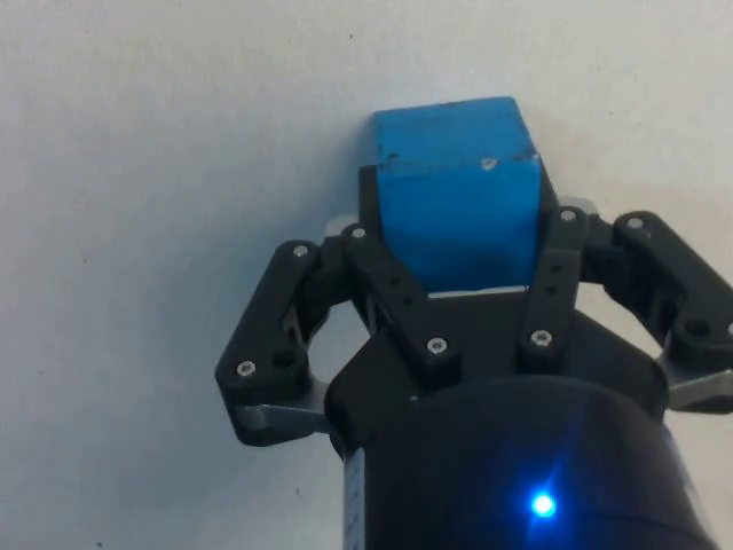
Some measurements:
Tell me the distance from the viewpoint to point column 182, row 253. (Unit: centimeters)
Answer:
29.2 centimeters
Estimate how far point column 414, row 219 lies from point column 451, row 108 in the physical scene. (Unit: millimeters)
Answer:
56 millimeters
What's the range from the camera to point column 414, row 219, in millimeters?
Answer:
209 millimeters
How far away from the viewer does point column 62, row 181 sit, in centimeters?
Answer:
27.1 centimeters
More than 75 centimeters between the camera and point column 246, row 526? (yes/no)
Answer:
no
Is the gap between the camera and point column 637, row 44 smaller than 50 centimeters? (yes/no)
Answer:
yes
